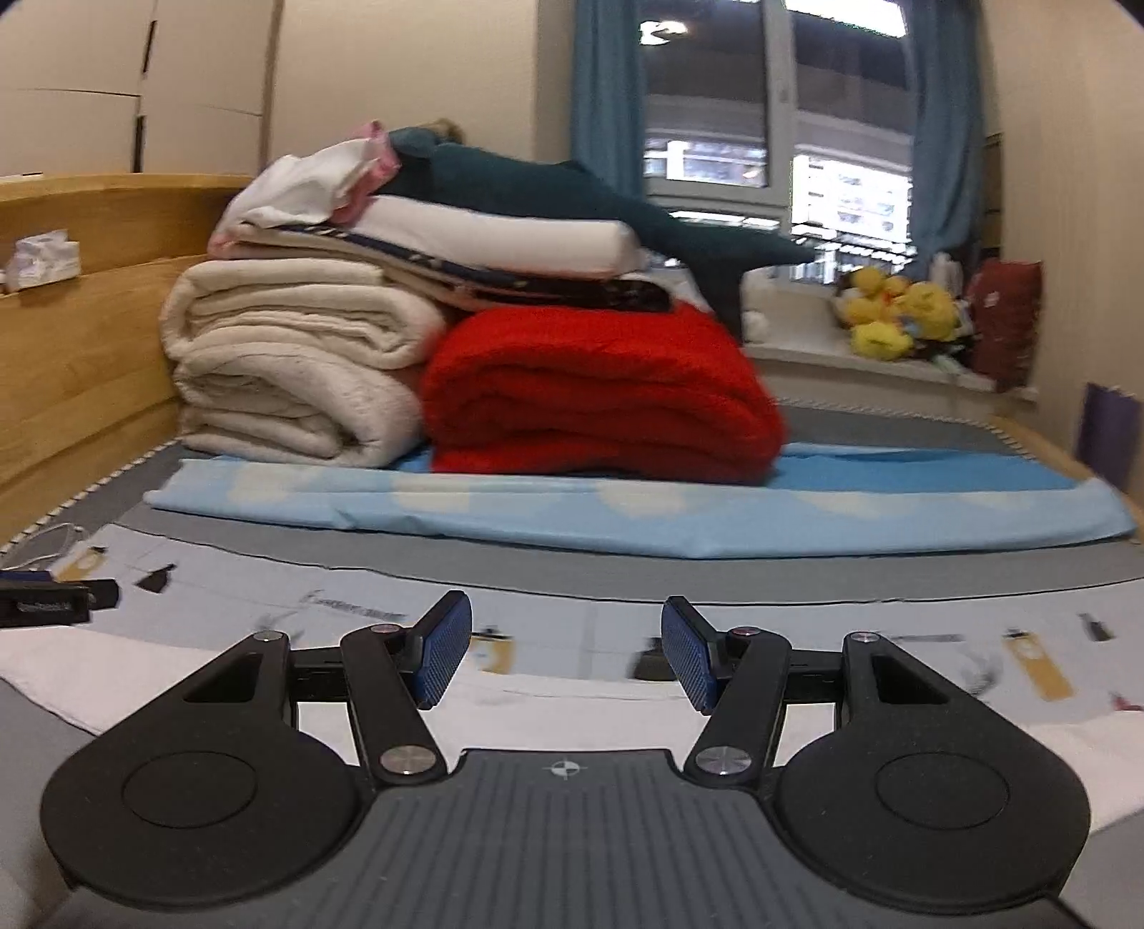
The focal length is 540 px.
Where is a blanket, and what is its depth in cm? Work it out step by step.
Position in the image: (522, 391)
Opposite edges: (423, 383), (768, 395)
Apparent size = √((768 − 423)² + (395 − 383)²) = 345 px
Real size ≈ 53.1 cm
Depth = focal length × real size / apparent size = 540 × 53.1 / 345 = 83.1 cm
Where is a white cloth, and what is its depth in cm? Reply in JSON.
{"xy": [259, 401], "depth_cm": 84.6}
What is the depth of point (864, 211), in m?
1.757
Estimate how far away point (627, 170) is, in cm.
164.3
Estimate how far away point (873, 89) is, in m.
1.510
